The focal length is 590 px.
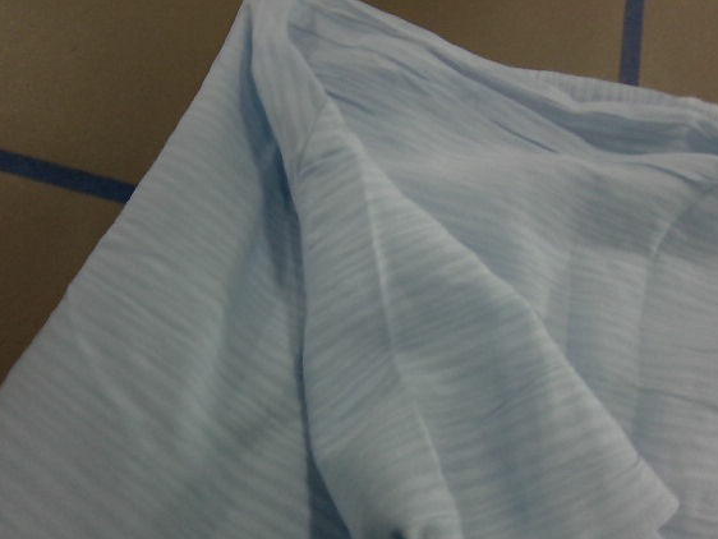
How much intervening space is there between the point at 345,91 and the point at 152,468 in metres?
0.173

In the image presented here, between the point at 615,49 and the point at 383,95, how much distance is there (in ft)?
0.419

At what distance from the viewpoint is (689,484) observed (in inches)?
8.23

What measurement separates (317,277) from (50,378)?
0.087 metres

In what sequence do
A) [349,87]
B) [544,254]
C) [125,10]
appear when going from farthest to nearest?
[125,10] → [349,87] → [544,254]

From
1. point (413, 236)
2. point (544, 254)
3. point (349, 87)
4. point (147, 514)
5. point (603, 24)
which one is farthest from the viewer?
point (603, 24)

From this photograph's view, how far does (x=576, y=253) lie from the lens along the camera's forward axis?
0.781 feet

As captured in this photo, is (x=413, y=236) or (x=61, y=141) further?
(x=61, y=141)

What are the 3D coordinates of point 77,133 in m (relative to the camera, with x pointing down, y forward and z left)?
(-0.059, 0.256, 0.122)

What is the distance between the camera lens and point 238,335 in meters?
0.201

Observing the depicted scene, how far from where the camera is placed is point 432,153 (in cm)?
25.6

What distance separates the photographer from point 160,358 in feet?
0.607

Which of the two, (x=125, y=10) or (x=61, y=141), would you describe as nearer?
(x=61, y=141)

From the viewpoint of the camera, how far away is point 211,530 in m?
0.178

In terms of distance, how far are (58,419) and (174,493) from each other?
4.0cm

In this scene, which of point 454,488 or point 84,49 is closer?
point 454,488

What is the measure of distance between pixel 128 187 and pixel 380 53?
0.126 metres

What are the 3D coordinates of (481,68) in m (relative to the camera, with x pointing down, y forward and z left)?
(-0.093, 0.273, -0.056)

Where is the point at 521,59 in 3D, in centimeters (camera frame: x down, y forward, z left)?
(-10.4, 29.1, -8.1)

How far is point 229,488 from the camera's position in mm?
184

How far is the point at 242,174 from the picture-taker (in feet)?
0.714

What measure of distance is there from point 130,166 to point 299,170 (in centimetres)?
8.4

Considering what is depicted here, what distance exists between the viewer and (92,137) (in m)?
0.256
